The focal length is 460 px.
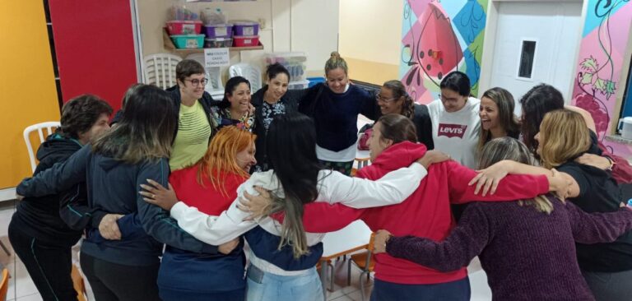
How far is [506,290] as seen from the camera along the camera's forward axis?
1606 millimetres

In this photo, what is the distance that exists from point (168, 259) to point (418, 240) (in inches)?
36.7

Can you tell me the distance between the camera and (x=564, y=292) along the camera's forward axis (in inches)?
61.8

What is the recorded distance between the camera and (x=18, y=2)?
13.4ft

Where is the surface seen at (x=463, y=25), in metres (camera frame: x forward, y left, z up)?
(6.35, -2.03, 1.72)

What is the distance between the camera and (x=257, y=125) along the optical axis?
11.1ft

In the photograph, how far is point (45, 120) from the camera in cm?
445

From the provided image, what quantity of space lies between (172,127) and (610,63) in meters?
4.46

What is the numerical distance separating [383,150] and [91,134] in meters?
1.36

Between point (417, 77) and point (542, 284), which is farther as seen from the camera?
point (417, 77)

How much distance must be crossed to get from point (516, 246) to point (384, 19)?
8388 millimetres

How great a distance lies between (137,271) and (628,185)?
321 cm

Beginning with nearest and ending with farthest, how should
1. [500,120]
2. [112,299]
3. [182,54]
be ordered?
[112,299], [500,120], [182,54]

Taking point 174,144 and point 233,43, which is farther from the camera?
point 233,43

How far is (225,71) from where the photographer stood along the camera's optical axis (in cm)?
527

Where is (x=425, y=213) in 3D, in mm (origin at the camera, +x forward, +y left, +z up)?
(1691, -398, -230)

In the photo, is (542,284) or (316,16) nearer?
(542,284)

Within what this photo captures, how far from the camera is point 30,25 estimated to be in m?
4.18

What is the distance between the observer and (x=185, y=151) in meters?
2.83

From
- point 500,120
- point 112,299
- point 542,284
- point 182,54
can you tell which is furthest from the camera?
point 182,54

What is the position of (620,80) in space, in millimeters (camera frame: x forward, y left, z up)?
(4484, -2952, 681)

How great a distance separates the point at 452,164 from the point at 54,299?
2.02 metres

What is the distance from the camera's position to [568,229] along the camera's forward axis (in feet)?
5.30
